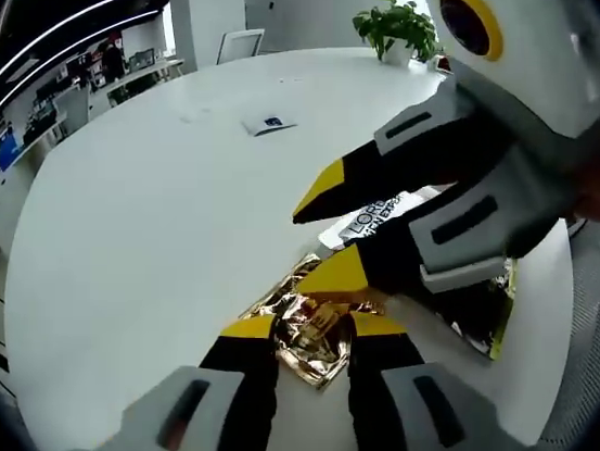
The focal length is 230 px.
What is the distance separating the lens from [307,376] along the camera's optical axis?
0.342 ft

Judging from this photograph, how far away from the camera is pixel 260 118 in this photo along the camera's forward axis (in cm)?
30.6

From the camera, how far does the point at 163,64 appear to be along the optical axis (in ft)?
5.46

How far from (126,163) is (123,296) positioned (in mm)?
223

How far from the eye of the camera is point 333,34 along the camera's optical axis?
6.483 ft

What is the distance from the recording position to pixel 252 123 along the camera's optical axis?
298 millimetres

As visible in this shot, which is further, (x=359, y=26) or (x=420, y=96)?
(x=359, y=26)

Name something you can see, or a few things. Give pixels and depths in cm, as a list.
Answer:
- crinkled gold foil sachet (309, 332): 12.1 cm
- white round tabletop (157, 234): 17.1 cm

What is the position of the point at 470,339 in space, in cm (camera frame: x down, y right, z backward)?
(7.6, 10.8, -10.3)

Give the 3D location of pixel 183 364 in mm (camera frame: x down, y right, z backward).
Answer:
(84, -69, -106)

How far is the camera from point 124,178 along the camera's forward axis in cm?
22.9

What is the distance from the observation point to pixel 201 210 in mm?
188

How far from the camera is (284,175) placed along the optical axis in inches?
8.48

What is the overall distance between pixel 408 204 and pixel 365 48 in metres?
1.61

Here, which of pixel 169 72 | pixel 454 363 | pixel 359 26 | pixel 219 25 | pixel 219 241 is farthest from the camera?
pixel 169 72

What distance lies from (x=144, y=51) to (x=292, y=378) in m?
4.13

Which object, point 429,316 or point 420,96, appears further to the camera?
point 420,96

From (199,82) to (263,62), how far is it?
0.918ft
